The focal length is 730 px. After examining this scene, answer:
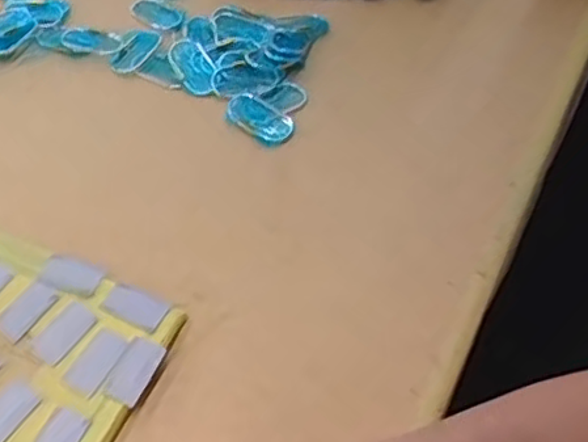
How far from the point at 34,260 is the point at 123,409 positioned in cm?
12.8

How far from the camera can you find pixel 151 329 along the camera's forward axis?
1.525ft

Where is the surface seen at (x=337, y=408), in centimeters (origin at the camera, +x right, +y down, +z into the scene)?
(2.5, 11.2, 44.7)

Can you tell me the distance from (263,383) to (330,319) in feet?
0.207

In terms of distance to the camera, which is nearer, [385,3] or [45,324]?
[45,324]

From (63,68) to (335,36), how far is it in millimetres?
257

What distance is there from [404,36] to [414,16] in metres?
0.021

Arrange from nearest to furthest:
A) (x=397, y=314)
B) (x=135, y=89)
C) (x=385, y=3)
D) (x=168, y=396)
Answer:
(x=168, y=396)
(x=397, y=314)
(x=135, y=89)
(x=385, y=3)

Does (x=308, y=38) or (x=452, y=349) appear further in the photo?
(x=308, y=38)

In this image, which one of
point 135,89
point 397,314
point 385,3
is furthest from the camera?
point 385,3

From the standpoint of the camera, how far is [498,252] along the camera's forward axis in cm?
51.8

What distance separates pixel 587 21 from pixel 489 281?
0.395 metres

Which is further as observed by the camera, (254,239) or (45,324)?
(254,239)

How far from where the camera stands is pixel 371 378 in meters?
0.456

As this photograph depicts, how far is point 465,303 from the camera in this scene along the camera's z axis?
19.42 inches

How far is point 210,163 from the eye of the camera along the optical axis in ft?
1.889

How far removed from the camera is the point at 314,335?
1.549 ft

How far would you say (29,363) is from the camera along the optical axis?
0.442 meters

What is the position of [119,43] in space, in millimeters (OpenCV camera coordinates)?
(-159, -161, 645)

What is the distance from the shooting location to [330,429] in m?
0.439

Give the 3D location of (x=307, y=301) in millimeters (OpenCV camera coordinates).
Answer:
(8, 53, 494)

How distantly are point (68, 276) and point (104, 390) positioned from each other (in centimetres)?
8.8

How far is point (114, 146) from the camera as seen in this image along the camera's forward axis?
0.582 m
